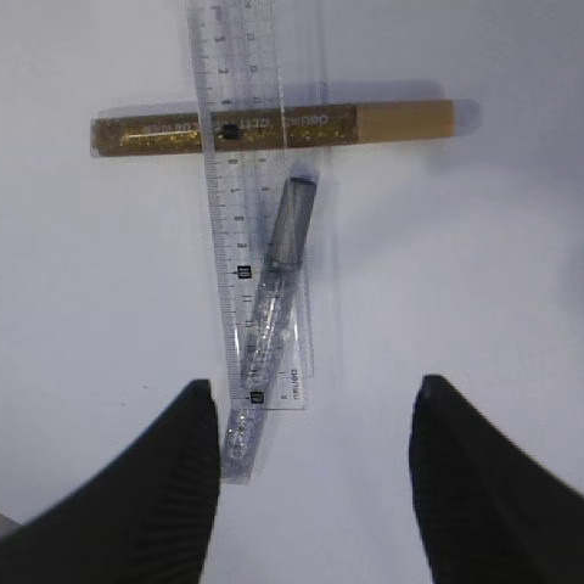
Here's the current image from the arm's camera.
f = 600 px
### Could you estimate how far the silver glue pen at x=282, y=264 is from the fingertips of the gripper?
That's about 10.2 cm.

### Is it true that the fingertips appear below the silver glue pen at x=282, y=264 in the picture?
Yes.

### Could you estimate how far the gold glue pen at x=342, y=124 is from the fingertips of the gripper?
That's about 11.1 cm.

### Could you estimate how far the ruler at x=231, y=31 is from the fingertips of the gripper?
That's about 13.4 cm.

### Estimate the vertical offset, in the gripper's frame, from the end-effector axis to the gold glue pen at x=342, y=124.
You'd move 3.4 cm up.

